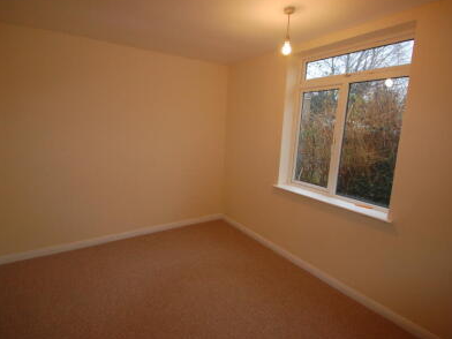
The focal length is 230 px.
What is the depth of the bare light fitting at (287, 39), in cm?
178.5
